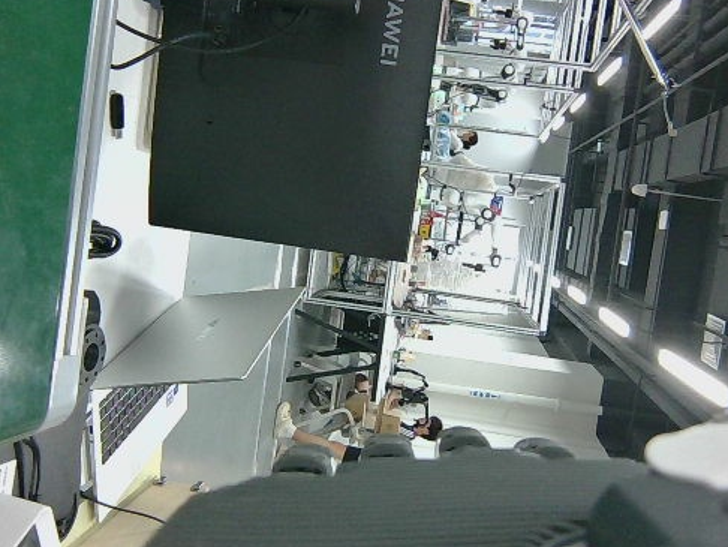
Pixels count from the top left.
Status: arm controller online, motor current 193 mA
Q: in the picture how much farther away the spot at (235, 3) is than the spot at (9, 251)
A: 46.8 cm.
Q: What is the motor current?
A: The motor current is 193 mA.
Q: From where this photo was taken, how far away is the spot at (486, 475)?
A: 10.3 cm.
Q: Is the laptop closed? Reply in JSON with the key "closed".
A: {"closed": false}
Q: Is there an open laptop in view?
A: Yes, a silver laptop is standing open.
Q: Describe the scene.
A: The photo is turned on its side and shows a large, bright indoor workspace with metal frames and rows of ceiling lights. A big dark panel and an open silver laptop are nearby, next to a green surface. People can be seen in the background, and grey gripper parts fill the bottom edge.
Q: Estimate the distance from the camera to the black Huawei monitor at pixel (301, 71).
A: 79.8 cm.
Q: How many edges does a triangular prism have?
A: A triangular prism has nine edges.
